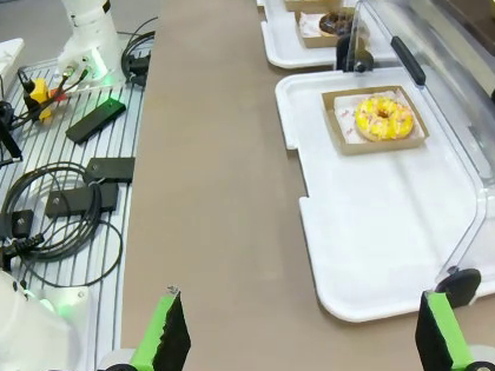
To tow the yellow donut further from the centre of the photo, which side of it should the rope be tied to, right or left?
Right.
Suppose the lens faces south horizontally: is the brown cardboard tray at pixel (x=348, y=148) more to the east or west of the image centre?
West.
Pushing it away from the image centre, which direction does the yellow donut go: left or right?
Right.
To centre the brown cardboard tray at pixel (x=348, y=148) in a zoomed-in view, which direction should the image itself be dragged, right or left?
Left.
